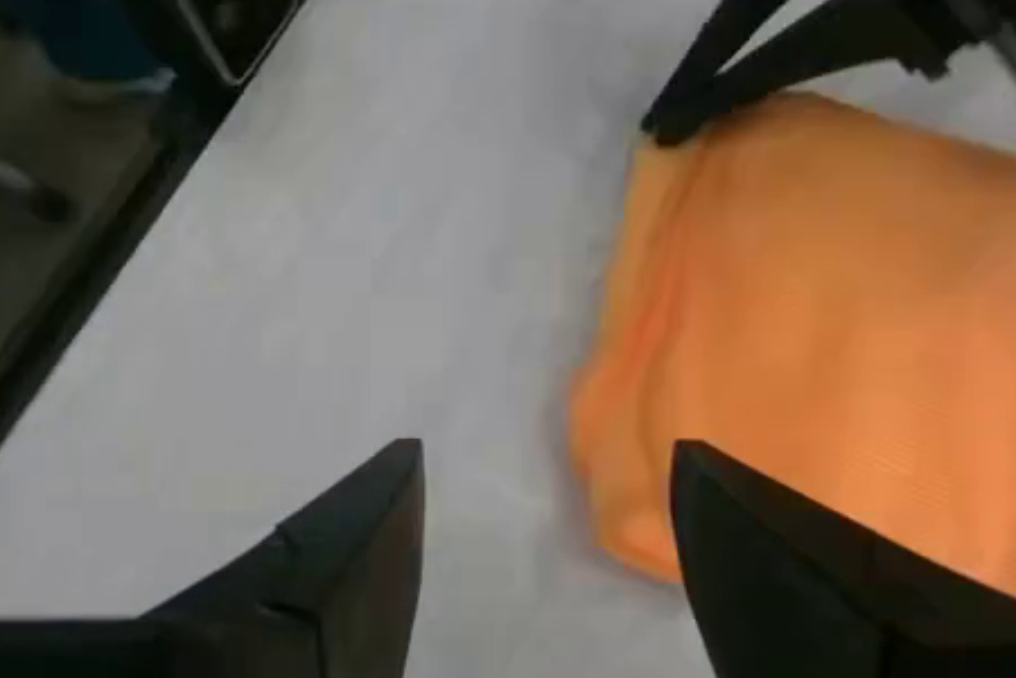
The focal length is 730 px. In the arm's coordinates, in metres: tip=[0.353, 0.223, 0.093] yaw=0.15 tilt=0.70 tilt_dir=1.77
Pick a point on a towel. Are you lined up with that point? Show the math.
Towel: at (886, 317)
Spot straight below the gripper: (535, 529)
Error right in the image ≈ 0.107 m
Error up in the image ≈ 0.063 m
Image right, in the arm's axes = (cos(yaw), sin(yaw)) = (cos(0.15), sin(0.15)) = (0.989, 0.149)
Image up, in the arm's axes = (-sin(yaw), cos(yaw)) = (-0.149, 0.989)
Move = error right × image right + error up × image up = 0.107 × (0.989, 0.149) + 0.063 × (-0.149, 0.989) = (0.096, 0.078) m
New position = tip + move = (0.353, 0.223) + (0.096, 0.078) = (0.449, 0.301) m
Length of the move = √(0.096² + 0.078²) = 0.124 m
Lined up (within 0.02 m)? 0.124 ≥ 0.02, so no
